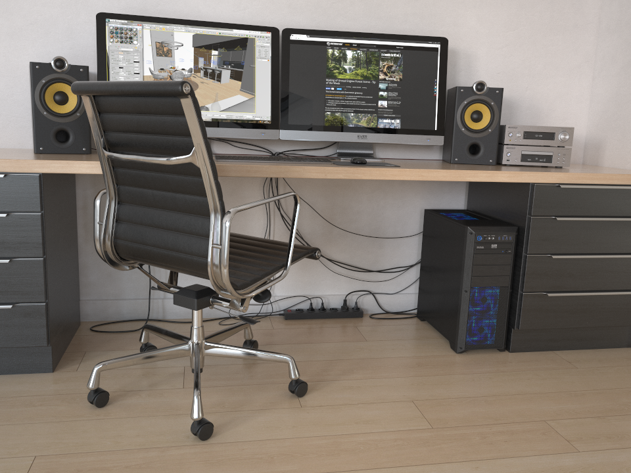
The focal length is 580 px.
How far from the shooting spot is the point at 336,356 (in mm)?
2299

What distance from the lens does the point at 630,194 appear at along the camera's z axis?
2.32m

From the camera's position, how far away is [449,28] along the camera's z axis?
2.65 metres

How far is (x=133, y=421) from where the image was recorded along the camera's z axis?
1.75 metres

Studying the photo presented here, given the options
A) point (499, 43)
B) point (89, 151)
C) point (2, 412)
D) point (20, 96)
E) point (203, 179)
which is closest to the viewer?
point (203, 179)

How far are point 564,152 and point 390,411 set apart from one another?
1.38 meters

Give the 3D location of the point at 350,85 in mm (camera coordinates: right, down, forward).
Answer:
(147, -641, 2471)

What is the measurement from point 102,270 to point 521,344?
1.82 meters

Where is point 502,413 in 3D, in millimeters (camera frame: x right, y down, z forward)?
(604, 572, 1889)

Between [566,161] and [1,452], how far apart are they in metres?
2.31

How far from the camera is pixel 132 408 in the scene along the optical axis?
1.83 metres

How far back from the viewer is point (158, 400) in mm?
1887

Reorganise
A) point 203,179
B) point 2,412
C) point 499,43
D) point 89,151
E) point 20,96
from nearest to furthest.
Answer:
point 203,179
point 2,412
point 89,151
point 20,96
point 499,43

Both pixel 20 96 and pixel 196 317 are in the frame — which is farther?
pixel 20 96

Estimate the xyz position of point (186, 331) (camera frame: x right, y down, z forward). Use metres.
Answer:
(-0.55, 0.41, 2.50)

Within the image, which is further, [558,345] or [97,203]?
[558,345]

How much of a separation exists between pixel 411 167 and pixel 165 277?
1.20 m

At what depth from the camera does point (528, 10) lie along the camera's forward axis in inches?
106

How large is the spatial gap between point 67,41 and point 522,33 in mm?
2013

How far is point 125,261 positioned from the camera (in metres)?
1.93

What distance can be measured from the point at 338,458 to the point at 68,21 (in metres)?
1.96

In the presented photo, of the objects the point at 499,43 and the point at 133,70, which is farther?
the point at 499,43

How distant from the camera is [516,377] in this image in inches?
85.4
